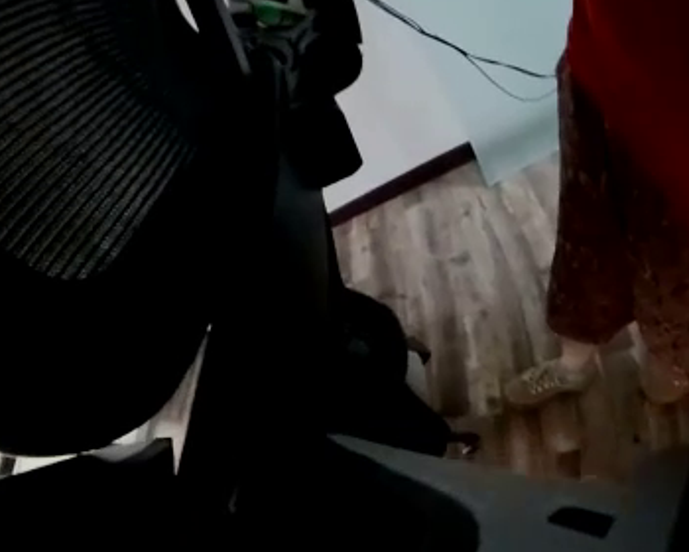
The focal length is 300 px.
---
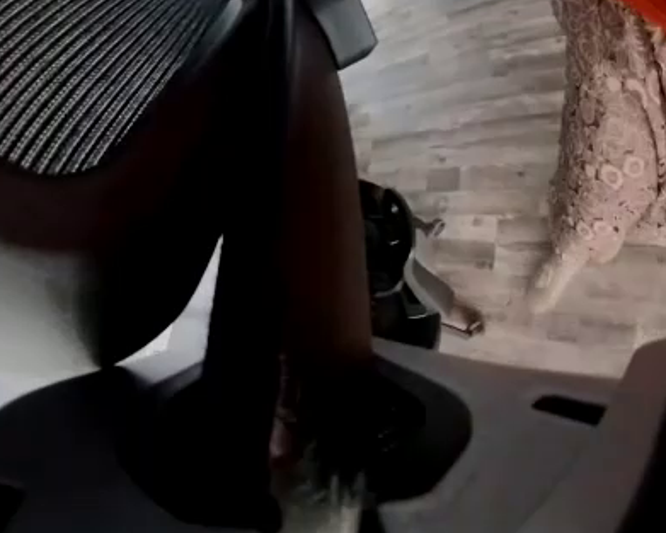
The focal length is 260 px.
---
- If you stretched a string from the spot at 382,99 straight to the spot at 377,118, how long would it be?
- 0.121 metres.
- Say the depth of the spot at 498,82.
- 0.825 metres.
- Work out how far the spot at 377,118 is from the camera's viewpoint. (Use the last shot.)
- 1.187 metres.
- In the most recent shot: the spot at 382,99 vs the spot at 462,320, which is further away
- The spot at 382,99.
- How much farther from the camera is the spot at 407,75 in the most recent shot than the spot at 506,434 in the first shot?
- 0.355 metres.
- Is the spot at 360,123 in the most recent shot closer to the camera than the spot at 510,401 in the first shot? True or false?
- False.
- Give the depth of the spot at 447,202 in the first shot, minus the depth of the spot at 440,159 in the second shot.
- 0.256 metres.
